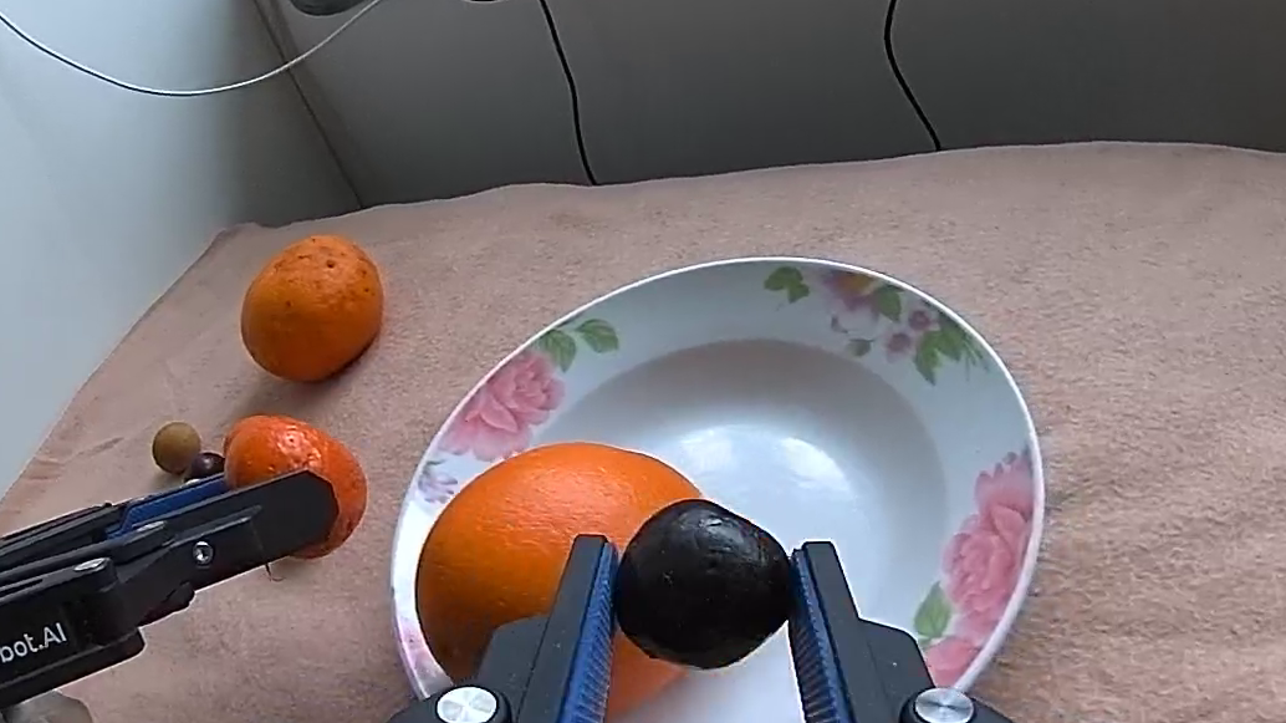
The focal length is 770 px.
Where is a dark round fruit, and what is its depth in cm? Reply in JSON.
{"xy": [704, 600], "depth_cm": 10.7}
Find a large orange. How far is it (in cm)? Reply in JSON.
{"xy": [527, 541], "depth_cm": 14.5}
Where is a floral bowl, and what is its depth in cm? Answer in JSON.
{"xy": [986, 454], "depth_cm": 18.2}
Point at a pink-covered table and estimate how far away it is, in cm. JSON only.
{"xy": [1248, 454], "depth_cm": 18.1}
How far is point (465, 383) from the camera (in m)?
0.30
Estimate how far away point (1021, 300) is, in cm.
25.1
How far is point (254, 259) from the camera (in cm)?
46.0
